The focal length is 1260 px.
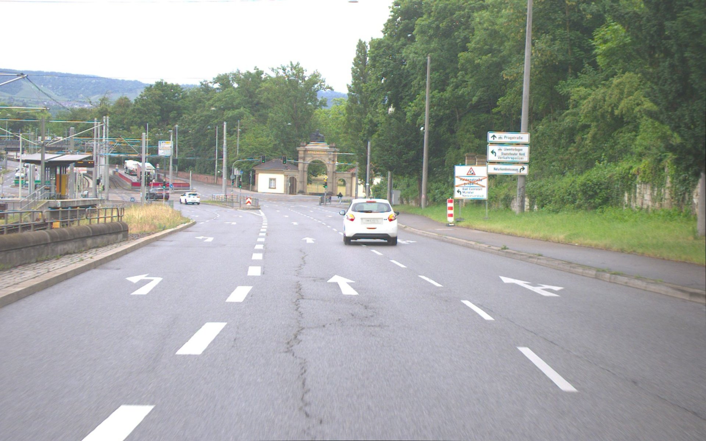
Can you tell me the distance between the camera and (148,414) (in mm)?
8597

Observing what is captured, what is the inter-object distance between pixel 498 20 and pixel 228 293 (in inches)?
2434

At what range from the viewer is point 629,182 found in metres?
49.3

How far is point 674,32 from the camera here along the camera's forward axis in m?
32.2

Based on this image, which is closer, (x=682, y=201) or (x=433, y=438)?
(x=433, y=438)

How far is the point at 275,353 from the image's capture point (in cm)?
1186

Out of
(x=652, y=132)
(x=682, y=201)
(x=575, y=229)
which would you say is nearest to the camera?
(x=575, y=229)

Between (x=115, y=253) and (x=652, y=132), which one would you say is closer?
(x=115, y=253)

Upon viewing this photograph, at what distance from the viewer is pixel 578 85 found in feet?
210

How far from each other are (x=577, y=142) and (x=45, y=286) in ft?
159

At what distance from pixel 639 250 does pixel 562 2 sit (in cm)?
4021

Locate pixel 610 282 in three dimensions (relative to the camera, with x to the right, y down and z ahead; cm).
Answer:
(456, 115, 2210)

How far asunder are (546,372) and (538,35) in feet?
204

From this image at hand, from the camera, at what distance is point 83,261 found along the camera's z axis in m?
24.4

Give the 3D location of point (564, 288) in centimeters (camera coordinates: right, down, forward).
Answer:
(341, 115, 2008)

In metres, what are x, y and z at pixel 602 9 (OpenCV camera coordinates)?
(13.03, -10.64, 65.20)

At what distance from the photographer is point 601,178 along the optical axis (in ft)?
165

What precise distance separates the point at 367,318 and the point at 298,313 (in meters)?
0.98

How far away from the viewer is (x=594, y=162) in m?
60.2

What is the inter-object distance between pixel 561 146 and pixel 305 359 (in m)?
55.4

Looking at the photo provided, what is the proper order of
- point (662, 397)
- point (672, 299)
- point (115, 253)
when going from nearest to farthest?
1. point (662, 397)
2. point (672, 299)
3. point (115, 253)

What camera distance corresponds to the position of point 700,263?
989 inches
